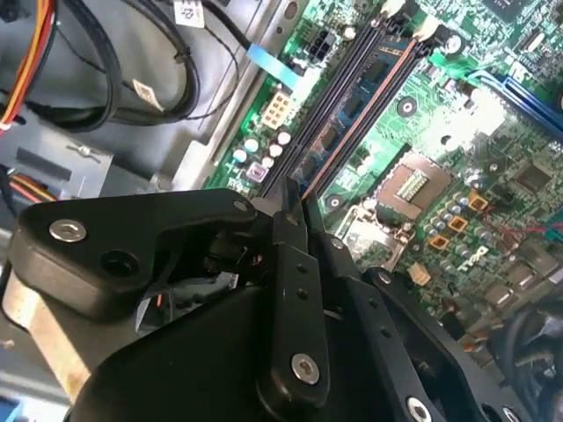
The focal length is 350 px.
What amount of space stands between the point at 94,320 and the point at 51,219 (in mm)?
22

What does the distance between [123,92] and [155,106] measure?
0.021 m

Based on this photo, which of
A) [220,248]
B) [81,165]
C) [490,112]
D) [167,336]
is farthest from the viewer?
[490,112]

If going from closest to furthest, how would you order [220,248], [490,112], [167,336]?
[167,336], [220,248], [490,112]

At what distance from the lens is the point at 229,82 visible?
8.26 inches

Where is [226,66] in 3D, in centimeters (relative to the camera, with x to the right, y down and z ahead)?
(-3.2, -8.6, 20.5)

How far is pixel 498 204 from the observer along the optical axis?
9.49 inches

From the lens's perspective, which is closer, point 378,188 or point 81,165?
point 81,165

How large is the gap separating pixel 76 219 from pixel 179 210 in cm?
2.6

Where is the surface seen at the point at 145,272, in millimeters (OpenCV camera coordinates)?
(-27, 12, 70)

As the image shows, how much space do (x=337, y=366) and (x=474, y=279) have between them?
0.249 metres

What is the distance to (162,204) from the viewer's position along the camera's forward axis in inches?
3.61

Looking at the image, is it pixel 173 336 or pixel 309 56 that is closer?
pixel 173 336

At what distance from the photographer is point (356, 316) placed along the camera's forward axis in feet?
0.273

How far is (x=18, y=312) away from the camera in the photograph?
69 millimetres

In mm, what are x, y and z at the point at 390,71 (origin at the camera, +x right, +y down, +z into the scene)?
(60, -77, 191)

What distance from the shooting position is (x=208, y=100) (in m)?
0.215

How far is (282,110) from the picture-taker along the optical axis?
198mm

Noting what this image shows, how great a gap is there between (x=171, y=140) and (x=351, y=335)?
0.188 m

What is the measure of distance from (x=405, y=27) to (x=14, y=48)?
0.219 metres

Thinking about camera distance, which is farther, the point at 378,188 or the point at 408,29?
the point at 378,188

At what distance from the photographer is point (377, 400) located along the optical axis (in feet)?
0.210

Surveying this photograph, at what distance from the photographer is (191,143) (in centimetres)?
21.9
